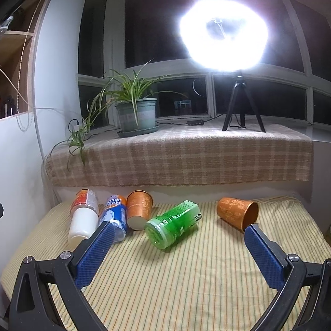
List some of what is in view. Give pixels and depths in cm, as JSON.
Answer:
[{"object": "green can", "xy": [173, 224], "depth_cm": 29.5}]

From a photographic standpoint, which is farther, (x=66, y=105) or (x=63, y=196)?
(x=66, y=105)

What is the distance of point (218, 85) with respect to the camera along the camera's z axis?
985 mm

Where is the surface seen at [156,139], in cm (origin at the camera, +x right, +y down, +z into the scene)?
(-2.4, -6.9, 40.7)

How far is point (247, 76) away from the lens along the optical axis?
2.969 feet

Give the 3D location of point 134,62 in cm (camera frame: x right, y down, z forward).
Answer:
(-26.0, -80.8, 102.6)

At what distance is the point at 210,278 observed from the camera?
212 millimetres

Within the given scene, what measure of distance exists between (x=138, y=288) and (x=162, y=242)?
10.3 cm

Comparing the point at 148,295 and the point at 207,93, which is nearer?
the point at 148,295

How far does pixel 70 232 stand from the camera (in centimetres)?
27.9

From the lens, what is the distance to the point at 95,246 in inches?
3.17

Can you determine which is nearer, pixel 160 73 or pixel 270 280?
pixel 270 280

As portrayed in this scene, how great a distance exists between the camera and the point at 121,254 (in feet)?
0.949

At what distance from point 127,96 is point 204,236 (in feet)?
1.554

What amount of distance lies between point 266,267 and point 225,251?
0.241 meters

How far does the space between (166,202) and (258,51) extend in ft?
1.850

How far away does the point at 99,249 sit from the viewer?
8.4 cm

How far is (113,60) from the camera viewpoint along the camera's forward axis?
0.988 meters
